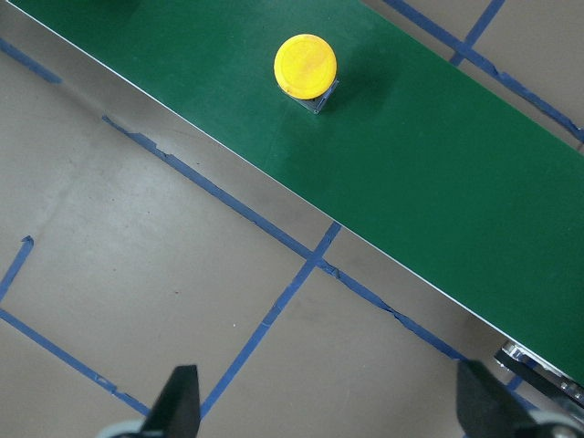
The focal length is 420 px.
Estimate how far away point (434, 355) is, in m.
0.429
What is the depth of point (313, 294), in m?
0.428
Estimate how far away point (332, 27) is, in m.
0.326
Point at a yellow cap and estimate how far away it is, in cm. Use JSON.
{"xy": [305, 63], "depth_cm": 25.2}
